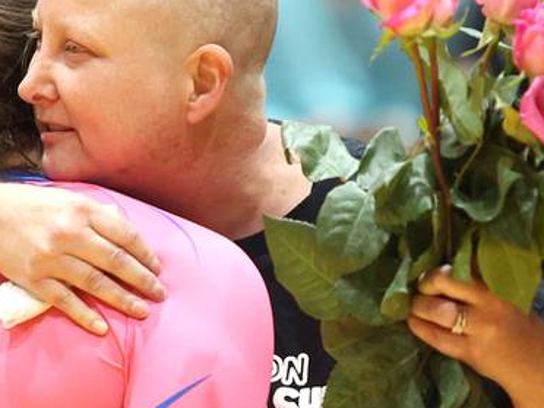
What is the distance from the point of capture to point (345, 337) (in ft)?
12.5

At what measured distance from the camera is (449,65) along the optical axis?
3531 mm

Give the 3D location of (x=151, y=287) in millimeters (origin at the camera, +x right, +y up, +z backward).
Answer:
(-118, -82, -3715)

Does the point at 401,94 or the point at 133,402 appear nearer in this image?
the point at 133,402

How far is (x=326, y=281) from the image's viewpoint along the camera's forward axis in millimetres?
3733

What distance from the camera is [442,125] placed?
3599 mm

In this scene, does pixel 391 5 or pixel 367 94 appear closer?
pixel 391 5

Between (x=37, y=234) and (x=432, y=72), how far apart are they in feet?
1.49

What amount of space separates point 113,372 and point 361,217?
283 mm

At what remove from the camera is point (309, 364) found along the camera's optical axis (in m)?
4.18

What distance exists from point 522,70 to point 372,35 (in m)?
5.61

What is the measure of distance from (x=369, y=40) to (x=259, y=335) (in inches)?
211

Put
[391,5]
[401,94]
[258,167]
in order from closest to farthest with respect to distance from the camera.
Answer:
[391,5], [258,167], [401,94]

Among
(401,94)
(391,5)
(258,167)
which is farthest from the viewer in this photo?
(401,94)

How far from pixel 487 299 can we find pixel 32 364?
1.47 feet

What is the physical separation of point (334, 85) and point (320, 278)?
17.3 ft

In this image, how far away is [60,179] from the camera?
4.03 metres

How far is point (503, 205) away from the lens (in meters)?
3.51

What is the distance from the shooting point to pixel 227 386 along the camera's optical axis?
366 cm

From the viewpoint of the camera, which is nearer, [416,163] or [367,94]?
[416,163]

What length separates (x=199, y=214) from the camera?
166 inches

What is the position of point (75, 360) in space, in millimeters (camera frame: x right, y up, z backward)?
(-190, -151, -3655)

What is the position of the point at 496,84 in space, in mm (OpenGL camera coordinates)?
(208, 111, -3527)
